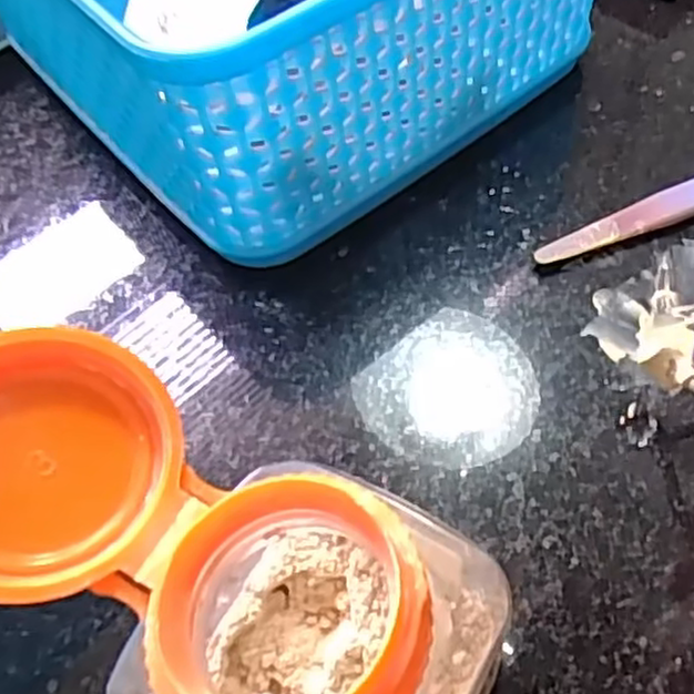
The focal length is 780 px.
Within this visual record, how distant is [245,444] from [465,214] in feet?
0.25

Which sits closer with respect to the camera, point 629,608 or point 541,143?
point 629,608

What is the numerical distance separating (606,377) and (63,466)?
11.3cm

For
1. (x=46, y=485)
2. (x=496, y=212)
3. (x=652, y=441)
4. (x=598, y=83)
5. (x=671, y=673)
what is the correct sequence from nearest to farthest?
(x=46, y=485), (x=671, y=673), (x=652, y=441), (x=496, y=212), (x=598, y=83)

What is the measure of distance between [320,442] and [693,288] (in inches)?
3.66

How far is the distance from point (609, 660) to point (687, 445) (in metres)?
0.05

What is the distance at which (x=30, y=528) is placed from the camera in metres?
0.09

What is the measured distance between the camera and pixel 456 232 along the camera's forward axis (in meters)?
0.19

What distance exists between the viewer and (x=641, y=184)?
19.3 cm

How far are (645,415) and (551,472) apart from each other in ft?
0.08

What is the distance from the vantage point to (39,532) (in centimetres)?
9.4

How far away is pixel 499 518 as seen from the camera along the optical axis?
0.504ft

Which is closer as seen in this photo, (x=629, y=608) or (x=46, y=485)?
(x=46, y=485)

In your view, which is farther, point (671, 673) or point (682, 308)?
point (682, 308)

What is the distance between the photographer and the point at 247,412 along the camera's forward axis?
17.2 cm

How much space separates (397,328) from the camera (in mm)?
178

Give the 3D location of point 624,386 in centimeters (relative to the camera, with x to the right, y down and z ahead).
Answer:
(6.0, 0.9, 16.5)

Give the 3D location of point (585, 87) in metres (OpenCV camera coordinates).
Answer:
(0.069, -0.075, 0.214)

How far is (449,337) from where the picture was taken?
0.17 m

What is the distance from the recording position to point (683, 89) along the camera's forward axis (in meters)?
0.21

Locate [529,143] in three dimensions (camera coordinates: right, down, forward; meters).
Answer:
(0.050, -0.055, 0.205)

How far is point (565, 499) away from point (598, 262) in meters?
0.06

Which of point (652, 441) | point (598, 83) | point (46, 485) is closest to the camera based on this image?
point (46, 485)
